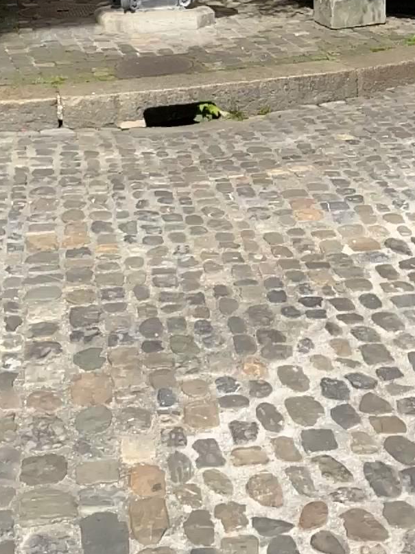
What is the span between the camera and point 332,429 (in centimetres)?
253

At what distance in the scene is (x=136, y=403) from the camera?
2.68 metres

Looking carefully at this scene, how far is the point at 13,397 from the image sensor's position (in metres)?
2.72

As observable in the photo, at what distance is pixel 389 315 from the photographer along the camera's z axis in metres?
3.07

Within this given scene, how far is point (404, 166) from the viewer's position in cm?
449

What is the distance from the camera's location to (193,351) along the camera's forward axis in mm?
2924
